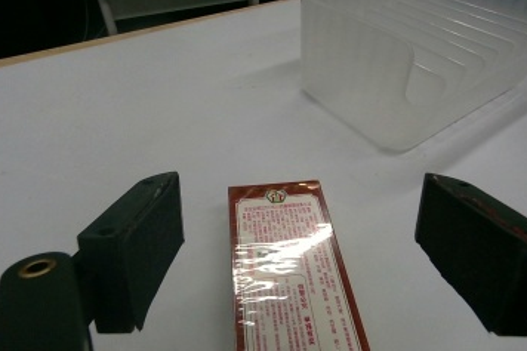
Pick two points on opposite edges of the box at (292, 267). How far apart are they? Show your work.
Actual size ≈ 5.7 cm
Edge pixels: (233, 270), (344, 265)
Size in the image = √((344 − 233)² + (270 − 265)²) = 111 px
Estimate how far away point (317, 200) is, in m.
0.198
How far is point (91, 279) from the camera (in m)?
0.067
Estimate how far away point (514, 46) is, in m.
0.288
